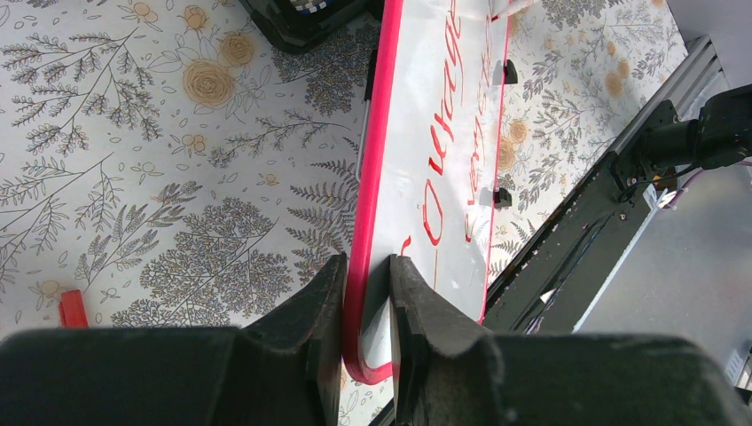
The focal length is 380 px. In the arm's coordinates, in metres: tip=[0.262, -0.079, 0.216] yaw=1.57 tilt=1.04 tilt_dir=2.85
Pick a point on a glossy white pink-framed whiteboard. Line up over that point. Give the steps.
Glossy white pink-framed whiteboard: at (424, 216)
Where the gripper would land: (371, 265)
Error right in the picture ≈ 0.035 m
Error up in the picture ≈ 0.022 m
Picture right, in the arm's axes = (cos(yaw), sin(yaw)) = (cos(1.57), sin(1.57)) = (0.001, 1.000)
Picture up, in the arm's axes = (-sin(yaw), cos(yaw)) = (-1.000, 0.001)
Move = error right × picture right + error up × picture up = 0.035 × (0.001, 1.000) + 0.022 × (-1.000, 0.001) = (-0.022, 0.035) m
Goal = tip + move = (0.262, -0.079) + (-0.022, 0.035) = (0.240, -0.044) m
Length of the move = √((-0.022)² + 0.035²) = 0.041 m
Lined up already (within 0.02 m)? 0.041 ≥ 0.02, so no
